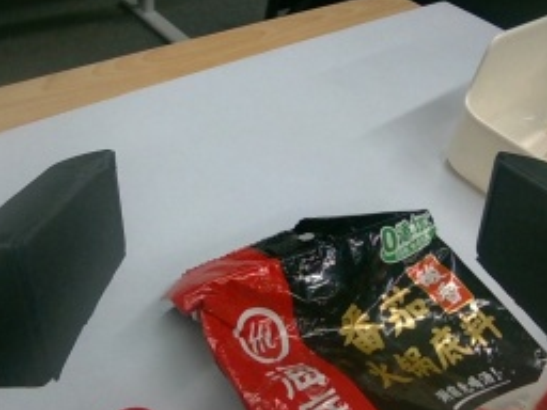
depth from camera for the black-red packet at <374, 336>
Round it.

Roughly 22 centimeters.

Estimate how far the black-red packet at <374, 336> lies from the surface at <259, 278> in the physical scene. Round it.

Roughly 6 centimeters.

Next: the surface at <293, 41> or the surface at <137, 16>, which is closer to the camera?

The surface at <293, 41>.

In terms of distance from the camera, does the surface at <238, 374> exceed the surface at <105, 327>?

No.

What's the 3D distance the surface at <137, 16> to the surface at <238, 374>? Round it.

Roughly 184 centimeters.

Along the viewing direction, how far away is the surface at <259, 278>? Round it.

Roughly 21 centimeters.

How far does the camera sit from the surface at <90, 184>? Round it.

Roughly 8 centimeters.

